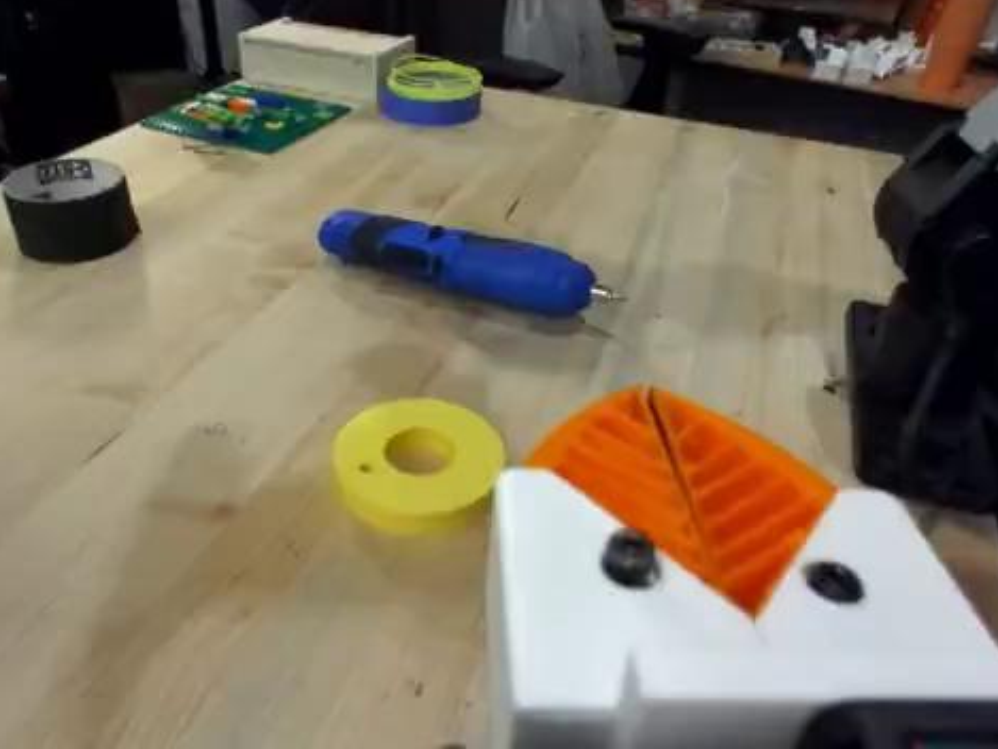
**Quick check: the screwdriver wider than 2.5 inches?**
No

**What's the overall length of the screwdriver?**
9 inches

**Give me the range from the camera to the screwdriver.**
21 inches

